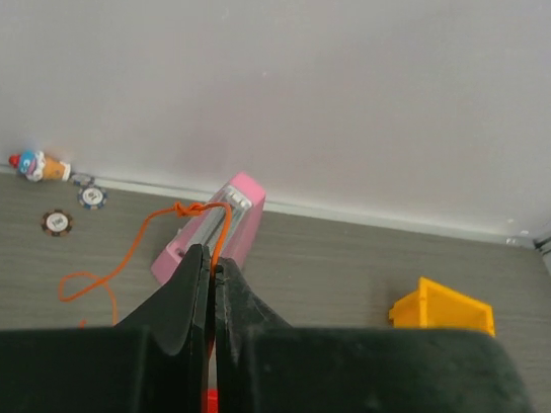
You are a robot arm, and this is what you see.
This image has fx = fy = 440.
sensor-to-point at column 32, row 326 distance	474 mm
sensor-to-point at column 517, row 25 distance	501 mm
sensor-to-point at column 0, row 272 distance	489 mm
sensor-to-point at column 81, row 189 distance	591 mm
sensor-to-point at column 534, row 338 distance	788 mm
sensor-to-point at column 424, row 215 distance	820 mm
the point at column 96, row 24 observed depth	428 mm
